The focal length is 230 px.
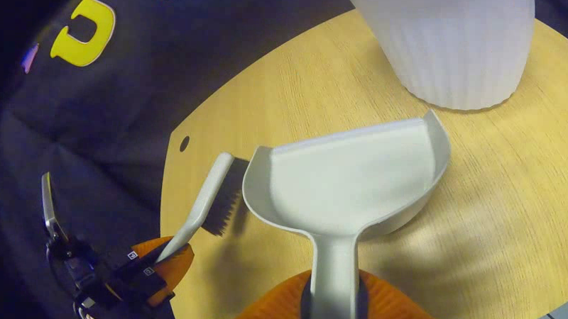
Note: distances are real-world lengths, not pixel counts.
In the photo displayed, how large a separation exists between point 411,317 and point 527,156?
0.22m

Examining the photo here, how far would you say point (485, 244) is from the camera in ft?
0.43

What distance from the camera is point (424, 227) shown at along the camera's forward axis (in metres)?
0.18

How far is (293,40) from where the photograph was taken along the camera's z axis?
0.48 meters

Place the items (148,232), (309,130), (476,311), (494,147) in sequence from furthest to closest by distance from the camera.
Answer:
(148,232) → (309,130) → (494,147) → (476,311)

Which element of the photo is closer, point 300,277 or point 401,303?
point 401,303

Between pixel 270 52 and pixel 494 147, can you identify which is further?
pixel 270 52

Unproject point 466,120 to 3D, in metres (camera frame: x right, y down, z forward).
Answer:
(0.196, -0.056, 0.189)

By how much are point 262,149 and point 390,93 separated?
18.8 cm

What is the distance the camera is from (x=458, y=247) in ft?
0.49

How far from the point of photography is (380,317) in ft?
0.23

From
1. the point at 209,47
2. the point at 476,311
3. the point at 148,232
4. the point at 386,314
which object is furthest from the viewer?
the point at 148,232

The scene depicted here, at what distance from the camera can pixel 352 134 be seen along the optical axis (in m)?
0.23

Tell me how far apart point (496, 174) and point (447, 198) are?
6.1 cm

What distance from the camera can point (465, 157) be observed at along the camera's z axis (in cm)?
17.8

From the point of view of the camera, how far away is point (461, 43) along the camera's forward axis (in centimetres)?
11.1

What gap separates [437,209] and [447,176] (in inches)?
1.59

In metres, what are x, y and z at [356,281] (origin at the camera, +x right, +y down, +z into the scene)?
(0.036, 0.075, 0.102)

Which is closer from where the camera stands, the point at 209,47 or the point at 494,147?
the point at 494,147

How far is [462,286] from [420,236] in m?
0.08

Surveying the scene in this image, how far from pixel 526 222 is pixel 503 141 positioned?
10.1 centimetres

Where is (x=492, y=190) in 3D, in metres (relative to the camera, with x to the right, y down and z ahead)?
(0.196, 0.030, 0.147)

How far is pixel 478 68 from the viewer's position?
0.13 m
